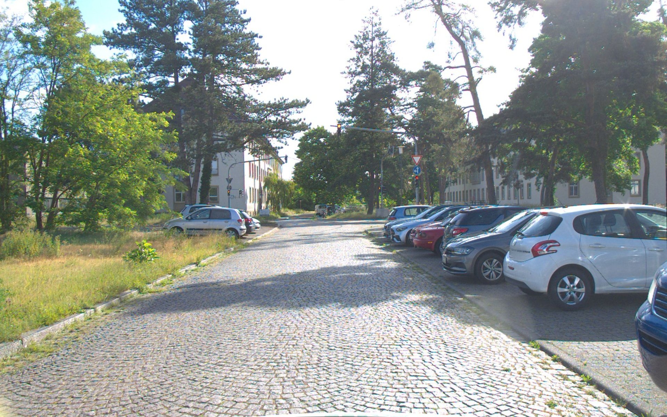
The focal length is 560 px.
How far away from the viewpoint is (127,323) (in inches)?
304

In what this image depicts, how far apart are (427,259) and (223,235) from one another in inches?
400

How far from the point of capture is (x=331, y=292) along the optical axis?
389 inches

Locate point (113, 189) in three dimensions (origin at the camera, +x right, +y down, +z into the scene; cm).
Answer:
(-893, -57, 2218)

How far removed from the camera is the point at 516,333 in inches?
282

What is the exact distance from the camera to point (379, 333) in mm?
6751

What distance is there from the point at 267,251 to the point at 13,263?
25.1 feet

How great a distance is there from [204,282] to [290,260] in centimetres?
427

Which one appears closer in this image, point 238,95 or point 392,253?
point 392,253

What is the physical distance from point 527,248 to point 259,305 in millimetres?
4271

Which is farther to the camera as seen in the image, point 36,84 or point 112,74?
point 36,84

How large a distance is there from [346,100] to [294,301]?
208 feet

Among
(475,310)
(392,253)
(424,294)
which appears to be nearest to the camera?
(475,310)

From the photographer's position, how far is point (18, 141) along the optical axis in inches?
861

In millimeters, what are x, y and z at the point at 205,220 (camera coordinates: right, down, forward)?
(-6113, 655, 25673)

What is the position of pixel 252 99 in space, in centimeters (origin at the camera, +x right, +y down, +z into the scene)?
(-776, -900, 5033)

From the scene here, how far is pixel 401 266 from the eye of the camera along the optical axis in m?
15.0

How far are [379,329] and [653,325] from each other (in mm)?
3521

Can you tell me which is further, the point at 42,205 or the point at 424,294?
the point at 42,205

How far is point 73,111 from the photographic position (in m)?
22.6

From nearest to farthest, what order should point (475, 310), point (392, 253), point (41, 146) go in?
point (475, 310)
point (392, 253)
point (41, 146)

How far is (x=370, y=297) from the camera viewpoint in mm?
9535

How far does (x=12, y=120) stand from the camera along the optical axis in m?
25.6
